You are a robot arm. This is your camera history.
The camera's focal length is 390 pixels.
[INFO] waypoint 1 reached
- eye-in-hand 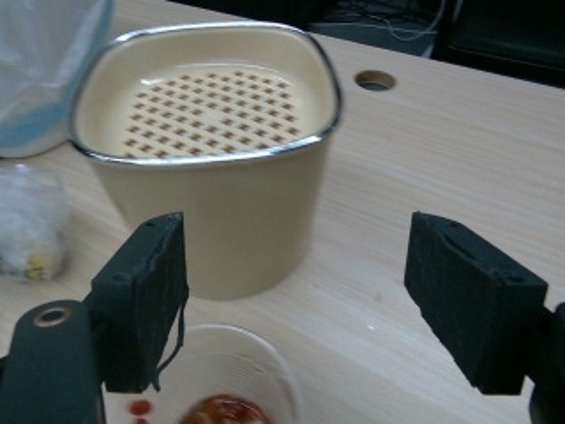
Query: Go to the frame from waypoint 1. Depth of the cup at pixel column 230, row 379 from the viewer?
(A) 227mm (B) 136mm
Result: (A)
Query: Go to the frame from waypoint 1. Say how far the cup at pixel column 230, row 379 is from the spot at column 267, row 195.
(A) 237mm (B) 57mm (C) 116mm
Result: (C)
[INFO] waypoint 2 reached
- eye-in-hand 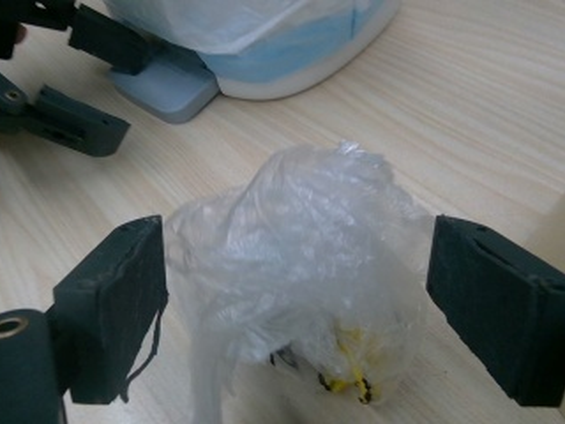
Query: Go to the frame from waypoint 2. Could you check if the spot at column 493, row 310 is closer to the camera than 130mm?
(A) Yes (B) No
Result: (A)
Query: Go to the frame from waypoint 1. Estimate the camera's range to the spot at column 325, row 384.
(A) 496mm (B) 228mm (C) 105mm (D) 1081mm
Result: (B)
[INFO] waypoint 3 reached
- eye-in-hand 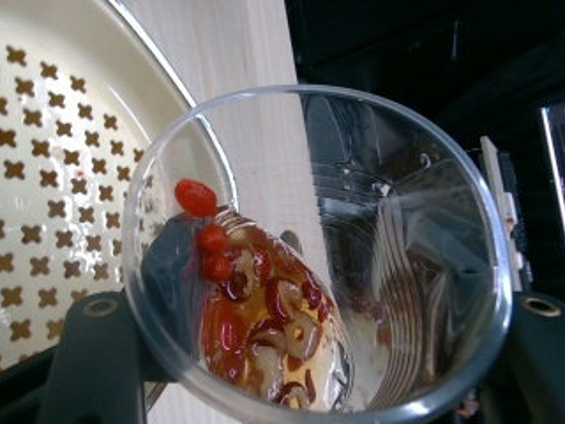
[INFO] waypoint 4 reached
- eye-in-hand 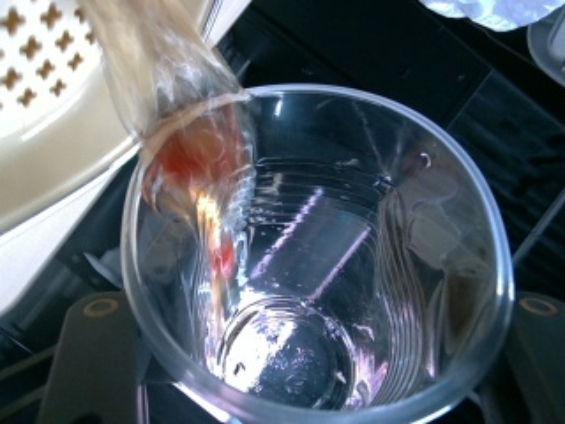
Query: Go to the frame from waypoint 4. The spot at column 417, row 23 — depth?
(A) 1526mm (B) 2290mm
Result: (A)
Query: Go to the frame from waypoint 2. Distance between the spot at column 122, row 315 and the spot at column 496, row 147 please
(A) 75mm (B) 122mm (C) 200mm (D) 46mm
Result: (C)
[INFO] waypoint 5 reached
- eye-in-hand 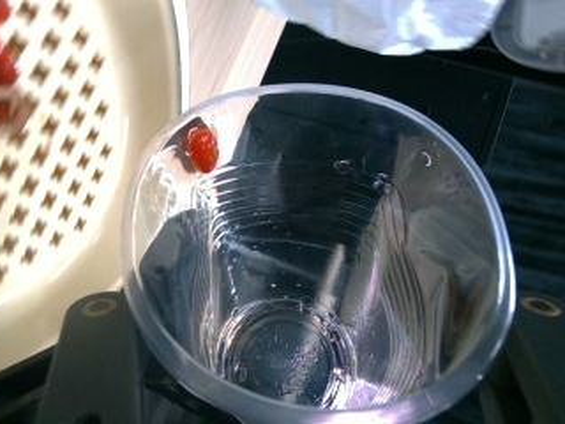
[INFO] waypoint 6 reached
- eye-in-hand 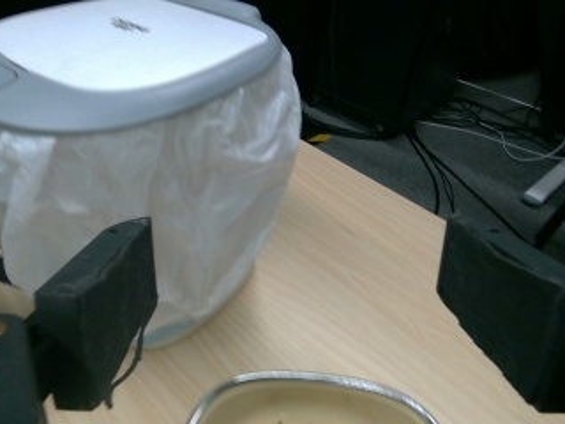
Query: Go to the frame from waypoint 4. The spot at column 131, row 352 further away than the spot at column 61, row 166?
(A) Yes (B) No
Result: (B)
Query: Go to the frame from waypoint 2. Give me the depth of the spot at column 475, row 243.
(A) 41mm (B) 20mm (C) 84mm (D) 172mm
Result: (C)
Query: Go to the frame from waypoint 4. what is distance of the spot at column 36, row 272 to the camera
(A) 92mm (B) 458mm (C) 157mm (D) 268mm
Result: (B)
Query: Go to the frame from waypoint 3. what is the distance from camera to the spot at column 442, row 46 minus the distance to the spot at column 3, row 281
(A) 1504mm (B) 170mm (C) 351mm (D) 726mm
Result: (A)
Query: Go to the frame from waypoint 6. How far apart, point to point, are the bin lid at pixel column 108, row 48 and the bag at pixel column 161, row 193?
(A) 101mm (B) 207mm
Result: (A)
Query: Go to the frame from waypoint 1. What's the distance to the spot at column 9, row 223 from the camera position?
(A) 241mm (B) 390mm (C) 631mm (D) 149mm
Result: (A)
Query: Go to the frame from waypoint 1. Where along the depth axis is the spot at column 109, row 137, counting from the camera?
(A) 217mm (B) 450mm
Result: (A)
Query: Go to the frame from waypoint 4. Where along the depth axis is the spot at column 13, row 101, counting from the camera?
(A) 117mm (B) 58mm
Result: (A)
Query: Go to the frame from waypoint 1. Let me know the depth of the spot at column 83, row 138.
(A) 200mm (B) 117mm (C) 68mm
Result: (A)
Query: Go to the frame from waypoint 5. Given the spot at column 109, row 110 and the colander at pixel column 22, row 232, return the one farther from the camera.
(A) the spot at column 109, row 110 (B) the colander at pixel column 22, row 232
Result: (A)
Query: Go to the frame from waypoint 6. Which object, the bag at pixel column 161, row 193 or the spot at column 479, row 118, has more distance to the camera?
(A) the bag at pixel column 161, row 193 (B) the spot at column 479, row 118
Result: (B)
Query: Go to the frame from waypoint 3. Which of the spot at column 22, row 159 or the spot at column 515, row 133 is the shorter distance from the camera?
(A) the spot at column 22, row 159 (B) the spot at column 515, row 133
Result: (A)
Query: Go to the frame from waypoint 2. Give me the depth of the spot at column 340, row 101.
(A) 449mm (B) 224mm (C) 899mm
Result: (B)
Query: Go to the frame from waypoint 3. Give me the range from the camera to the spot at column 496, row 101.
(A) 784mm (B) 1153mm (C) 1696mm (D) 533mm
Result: (C)
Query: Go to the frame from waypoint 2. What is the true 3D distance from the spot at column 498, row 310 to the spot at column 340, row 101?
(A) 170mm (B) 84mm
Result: (A)
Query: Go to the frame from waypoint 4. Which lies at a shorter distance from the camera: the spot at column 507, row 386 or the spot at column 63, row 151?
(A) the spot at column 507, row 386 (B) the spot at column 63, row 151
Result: (A)
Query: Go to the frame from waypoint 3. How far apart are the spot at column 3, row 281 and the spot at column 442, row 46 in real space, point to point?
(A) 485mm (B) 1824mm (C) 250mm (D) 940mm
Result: (B)
